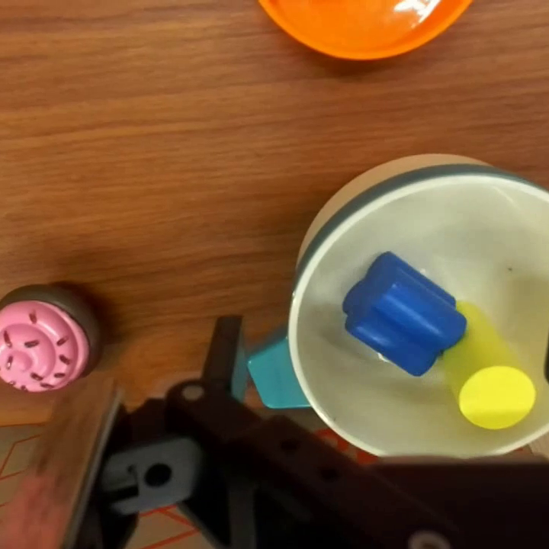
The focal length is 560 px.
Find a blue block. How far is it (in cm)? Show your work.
Pixel: (405, 319)
Opposite edges: (357, 283), (447, 347)
Size in the image = √((447 − 357)² + (347 − 283)²) = 110 px
Real size ≈ 4.7 cm
Depth = focal length × real size ÷ size in the image = 560 × 4.7 ÷ 110 = 23.9 cm
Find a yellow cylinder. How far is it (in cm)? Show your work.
Pixel: (492, 387)
Opposite edges: (450, 387), (509, 349)
Size in the image = √((509 − 450)² + (387 − 349)²) = 70 px
Real size ≈ 2.7 cm
Depth = focal length × real size ÷ size in the image = 560 × 2.7 ÷ 70 = 21.6 cm
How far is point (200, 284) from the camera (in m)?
0.271
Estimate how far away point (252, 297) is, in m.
0.273
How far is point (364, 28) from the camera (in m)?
0.199
